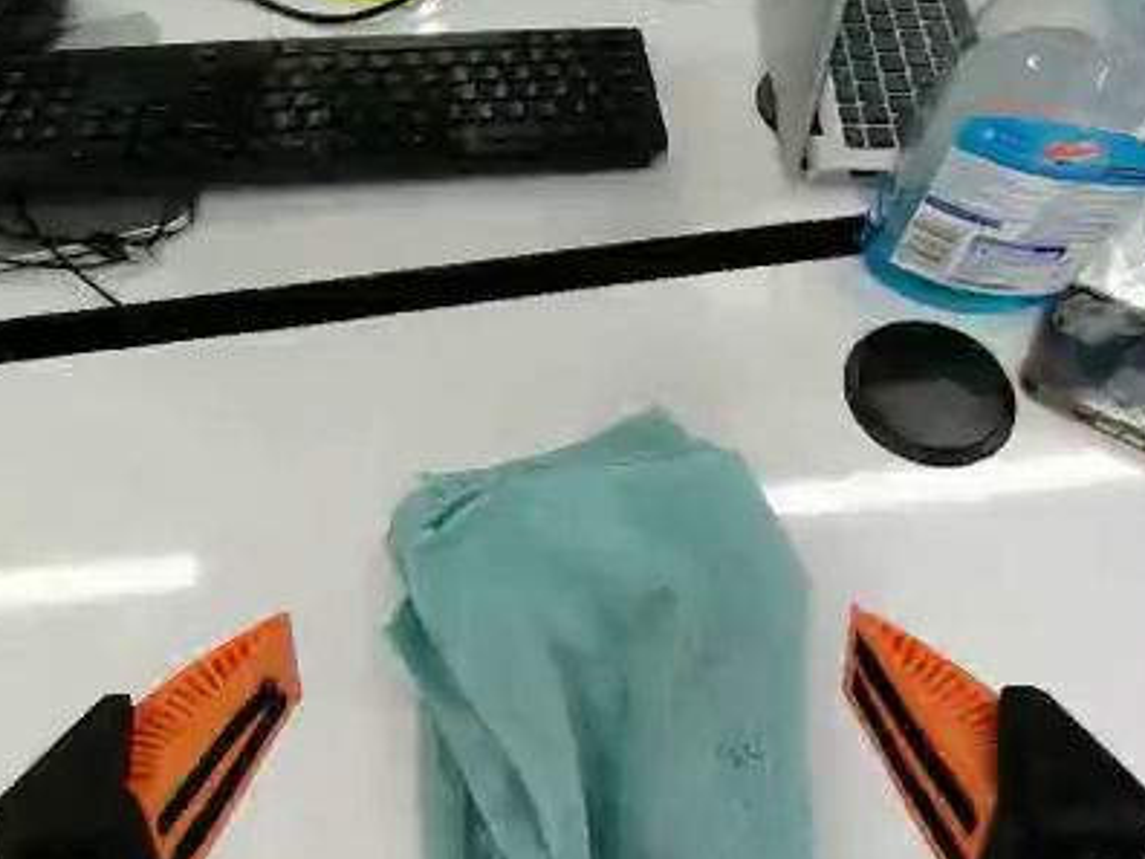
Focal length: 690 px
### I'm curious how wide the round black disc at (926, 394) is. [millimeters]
90 millimeters

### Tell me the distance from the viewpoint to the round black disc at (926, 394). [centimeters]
37.1 centimeters

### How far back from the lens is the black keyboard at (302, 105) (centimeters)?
41.7 centimeters

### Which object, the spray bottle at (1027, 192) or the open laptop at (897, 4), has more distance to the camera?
the open laptop

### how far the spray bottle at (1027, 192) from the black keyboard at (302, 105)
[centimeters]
39.6 centimeters

